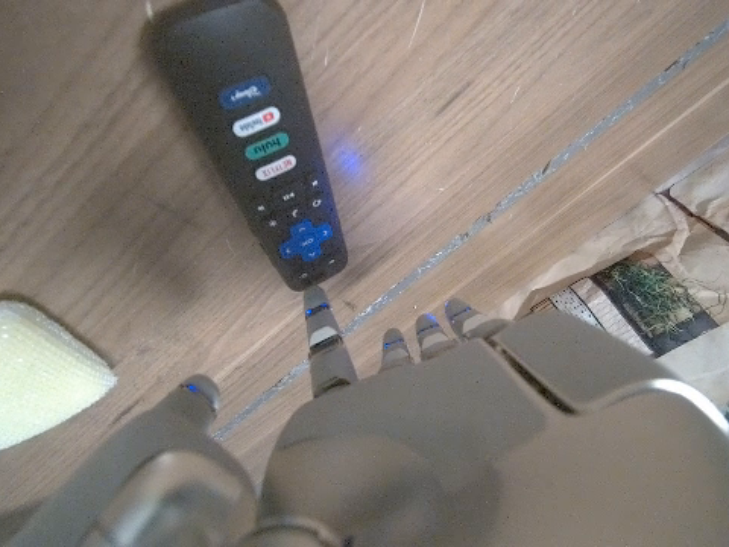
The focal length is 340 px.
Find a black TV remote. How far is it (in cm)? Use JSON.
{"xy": [220, 40], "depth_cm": 9.7}
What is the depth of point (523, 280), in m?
0.48
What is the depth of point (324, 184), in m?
0.15
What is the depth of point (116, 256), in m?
0.15
